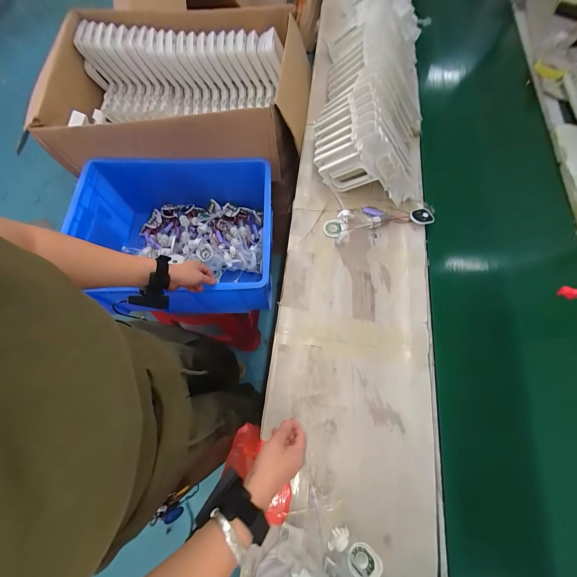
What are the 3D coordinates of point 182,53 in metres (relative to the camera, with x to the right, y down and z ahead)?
(-0.316, -0.706, 0.763)

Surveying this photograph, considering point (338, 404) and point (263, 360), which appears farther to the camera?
point (263, 360)

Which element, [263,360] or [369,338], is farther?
[263,360]

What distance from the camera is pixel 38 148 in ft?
5.000

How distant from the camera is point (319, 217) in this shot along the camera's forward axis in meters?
0.670

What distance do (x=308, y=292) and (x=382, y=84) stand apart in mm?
532

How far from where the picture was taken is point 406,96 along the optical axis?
0.664m

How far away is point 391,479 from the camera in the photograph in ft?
1.573

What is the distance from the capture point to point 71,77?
2.669 ft

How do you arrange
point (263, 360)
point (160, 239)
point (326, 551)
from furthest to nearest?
1. point (263, 360)
2. point (160, 239)
3. point (326, 551)

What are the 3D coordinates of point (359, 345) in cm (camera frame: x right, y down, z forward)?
(15.8, 12.6, 56.3)

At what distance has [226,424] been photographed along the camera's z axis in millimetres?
579

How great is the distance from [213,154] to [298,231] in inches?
13.40

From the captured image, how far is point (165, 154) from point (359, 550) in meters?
0.978

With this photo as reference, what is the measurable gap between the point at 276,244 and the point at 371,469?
0.937 meters

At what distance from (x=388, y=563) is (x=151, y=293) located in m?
0.636

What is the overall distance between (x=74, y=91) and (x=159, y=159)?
45.2 cm

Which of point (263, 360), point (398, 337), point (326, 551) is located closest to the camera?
point (326, 551)

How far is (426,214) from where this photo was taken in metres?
0.654

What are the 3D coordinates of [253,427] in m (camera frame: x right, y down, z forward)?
(-0.090, 0.362, 0.664)

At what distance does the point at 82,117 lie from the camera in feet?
2.366

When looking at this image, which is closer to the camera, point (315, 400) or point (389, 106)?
point (315, 400)

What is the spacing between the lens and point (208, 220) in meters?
0.867
